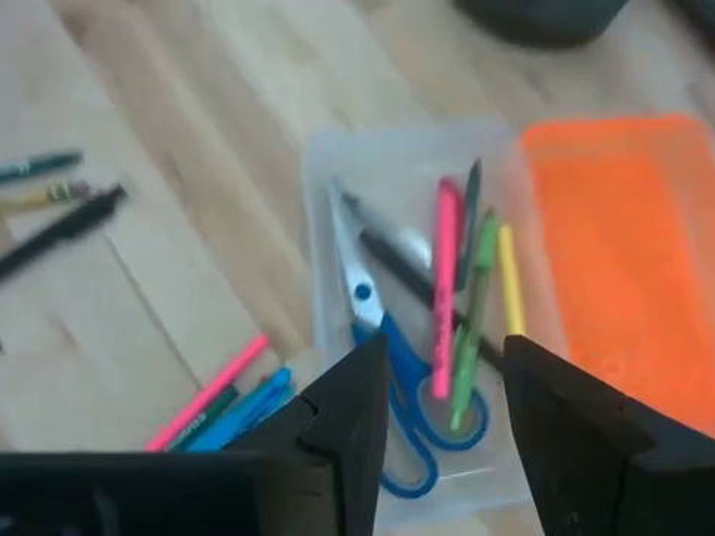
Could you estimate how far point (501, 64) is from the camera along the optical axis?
0.35 m

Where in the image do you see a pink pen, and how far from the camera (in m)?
[444, 283], 0.281 m

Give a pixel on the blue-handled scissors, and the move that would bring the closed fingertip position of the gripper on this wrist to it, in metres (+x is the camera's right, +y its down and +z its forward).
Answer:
(399, 390), offset (0.004, 0.051, 0.169)

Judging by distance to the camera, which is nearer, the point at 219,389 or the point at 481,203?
the point at 219,389

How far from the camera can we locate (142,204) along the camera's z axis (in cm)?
30.7

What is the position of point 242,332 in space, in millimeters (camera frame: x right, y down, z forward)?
(-67, 38, 291)

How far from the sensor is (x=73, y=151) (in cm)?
31.4

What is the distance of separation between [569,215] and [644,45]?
6.47 inches

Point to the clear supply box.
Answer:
[322, 224]

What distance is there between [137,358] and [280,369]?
0.267ft

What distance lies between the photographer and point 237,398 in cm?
28.1

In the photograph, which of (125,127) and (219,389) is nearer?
(219,389)

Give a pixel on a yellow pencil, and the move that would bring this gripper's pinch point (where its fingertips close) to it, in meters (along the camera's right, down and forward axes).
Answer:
(510,283), offset (0.071, -0.010, 0.176)

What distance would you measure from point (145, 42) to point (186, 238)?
0.464 ft

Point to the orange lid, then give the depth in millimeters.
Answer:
(645,268), 309 millimeters

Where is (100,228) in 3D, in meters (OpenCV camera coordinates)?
(-0.152, -0.023, 0.302)

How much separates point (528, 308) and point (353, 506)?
9.19 inches

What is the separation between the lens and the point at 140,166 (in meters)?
0.31

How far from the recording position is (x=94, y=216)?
29.9cm

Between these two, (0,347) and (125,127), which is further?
(125,127)

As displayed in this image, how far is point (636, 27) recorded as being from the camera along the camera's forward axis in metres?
0.36

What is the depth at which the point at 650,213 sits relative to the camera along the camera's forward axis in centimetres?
31.9

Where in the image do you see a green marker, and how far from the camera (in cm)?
(474, 322), 27.7 cm
